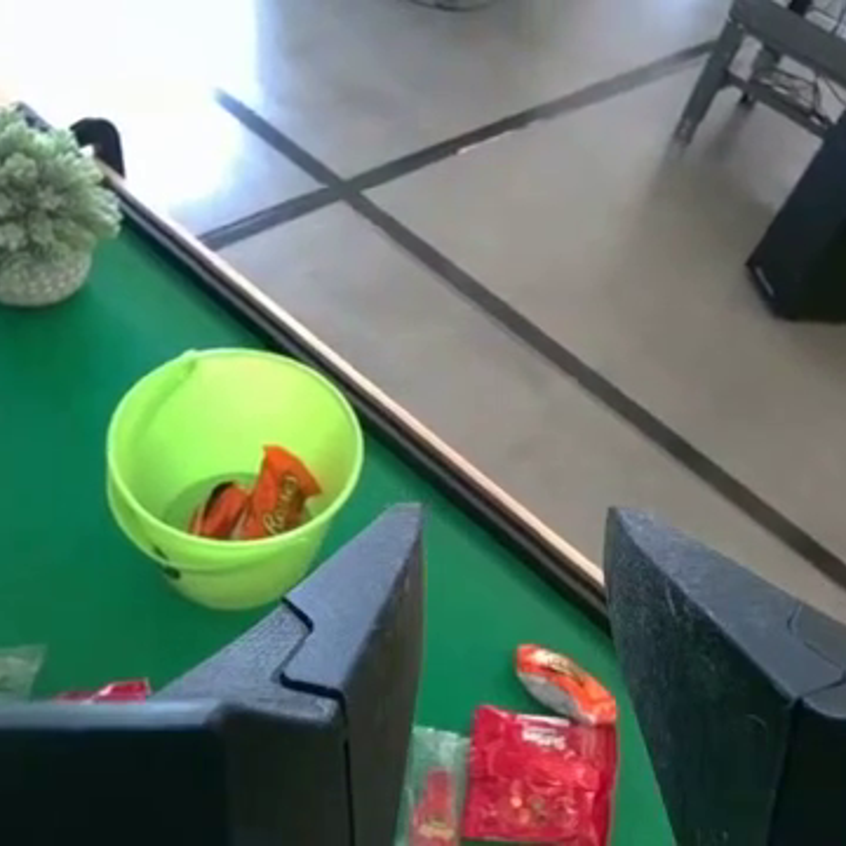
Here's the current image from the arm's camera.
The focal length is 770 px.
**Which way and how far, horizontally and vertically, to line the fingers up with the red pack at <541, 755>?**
4.1 centimeters right and 31.3 centimeters down

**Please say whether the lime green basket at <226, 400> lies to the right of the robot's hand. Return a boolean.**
false

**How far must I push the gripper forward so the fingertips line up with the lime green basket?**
39.0 centimeters

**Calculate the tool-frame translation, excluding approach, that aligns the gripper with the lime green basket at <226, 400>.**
16.8 centimeters left and 11.6 centimeters down

